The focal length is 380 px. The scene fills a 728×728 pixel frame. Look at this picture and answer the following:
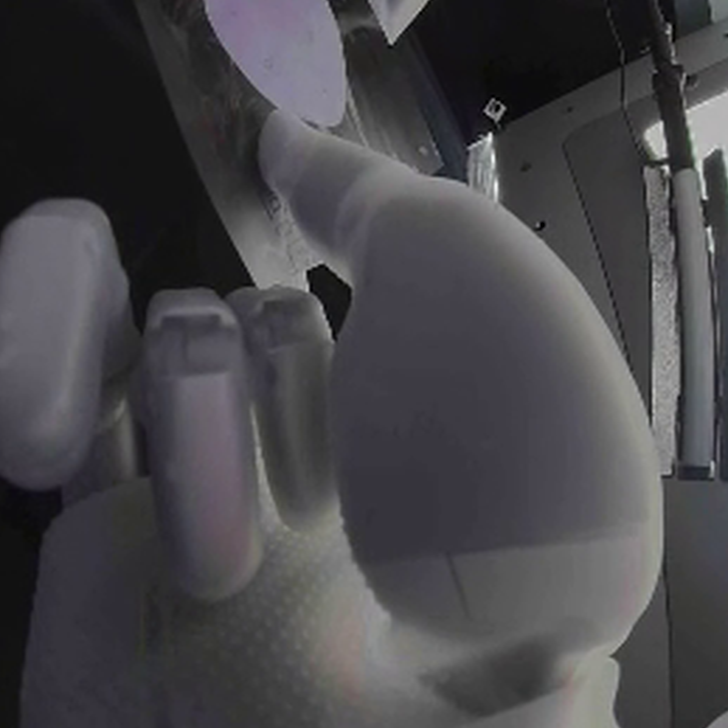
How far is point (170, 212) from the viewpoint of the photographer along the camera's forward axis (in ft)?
2.116

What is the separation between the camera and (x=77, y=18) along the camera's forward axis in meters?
0.449

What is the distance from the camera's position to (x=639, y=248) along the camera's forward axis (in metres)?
1.499

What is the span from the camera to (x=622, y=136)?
182.4 centimetres

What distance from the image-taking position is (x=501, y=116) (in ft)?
8.648

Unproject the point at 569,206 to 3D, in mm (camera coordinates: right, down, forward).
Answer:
(1189, -670, 1892)

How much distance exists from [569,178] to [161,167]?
2220mm

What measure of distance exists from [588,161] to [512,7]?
112.7cm

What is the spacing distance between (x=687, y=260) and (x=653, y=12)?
0.347 meters

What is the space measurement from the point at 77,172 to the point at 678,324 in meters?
0.942

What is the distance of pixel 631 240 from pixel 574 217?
1.212ft

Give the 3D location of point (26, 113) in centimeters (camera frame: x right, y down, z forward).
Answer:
(-54.8, -28.6, 39.3)

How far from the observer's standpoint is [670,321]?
42.3cm

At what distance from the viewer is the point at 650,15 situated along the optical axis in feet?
1.332

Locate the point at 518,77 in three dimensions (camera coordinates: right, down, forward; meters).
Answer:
(1.237, -1.714, 2.399)

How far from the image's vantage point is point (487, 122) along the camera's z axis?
271.4 cm

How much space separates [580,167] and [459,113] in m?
1.196

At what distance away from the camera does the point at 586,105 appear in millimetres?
2140
